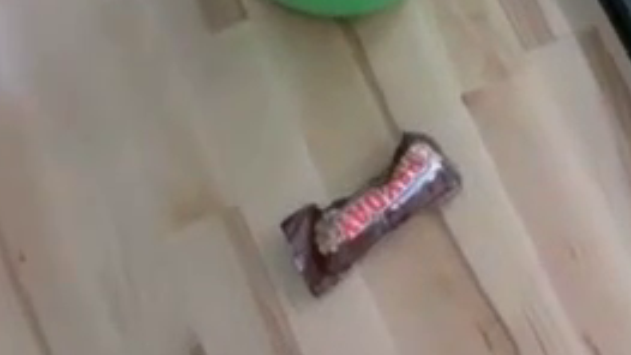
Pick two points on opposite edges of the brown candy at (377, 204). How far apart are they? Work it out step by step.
Actual span: about 9.1 cm
Opposite edges: (295, 262), (445, 158)
Apparent span = sqrt((445 - 295)^2 + (262 - 158)^2) = 183 px
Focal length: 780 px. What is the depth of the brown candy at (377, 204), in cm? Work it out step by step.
Distance from the camera = focal length * actual span / apparent span = 780 * 9.1 / 183 = 38.8 cm
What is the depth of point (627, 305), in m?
0.40
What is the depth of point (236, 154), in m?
0.41
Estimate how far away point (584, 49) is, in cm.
42.8
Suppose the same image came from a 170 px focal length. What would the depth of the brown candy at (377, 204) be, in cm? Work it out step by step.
Distance from the camera = focal length * actual span / apparent span = 170 * 9.1 / 183 = 8.5 cm
